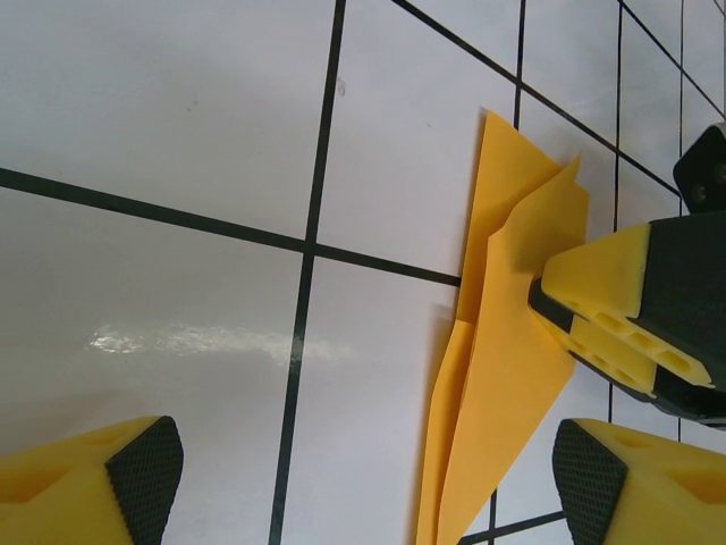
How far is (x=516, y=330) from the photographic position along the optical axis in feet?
0.646

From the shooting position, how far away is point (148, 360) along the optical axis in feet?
0.363

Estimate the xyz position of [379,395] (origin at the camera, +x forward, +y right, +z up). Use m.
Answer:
(0.153, 0.006, -0.041)

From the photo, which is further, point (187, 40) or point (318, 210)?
point (318, 210)

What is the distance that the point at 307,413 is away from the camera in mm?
136

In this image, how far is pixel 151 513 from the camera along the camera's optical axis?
8.4 cm

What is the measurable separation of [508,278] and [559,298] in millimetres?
26

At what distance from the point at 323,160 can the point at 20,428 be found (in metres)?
0.104

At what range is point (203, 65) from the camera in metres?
0.122

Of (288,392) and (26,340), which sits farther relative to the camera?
(288,392)

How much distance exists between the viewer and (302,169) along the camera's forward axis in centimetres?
13.9

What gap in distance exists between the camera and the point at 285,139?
0.136 metres

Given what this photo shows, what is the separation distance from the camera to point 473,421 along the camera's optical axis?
0.576 feet

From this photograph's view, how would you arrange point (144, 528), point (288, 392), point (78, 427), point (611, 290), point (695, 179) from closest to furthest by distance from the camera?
1. point (144, 528)
2. point (78, 427)
3. point (288, 392)
4. point (611, 290)
5. point (695, 179)

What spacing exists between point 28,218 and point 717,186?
0.262 m

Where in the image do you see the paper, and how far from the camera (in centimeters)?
[511, 341], 19.4 centimeters

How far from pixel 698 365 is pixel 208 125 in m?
0.168

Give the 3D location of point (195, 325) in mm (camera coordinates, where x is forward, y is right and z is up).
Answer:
(118, -44, -13)
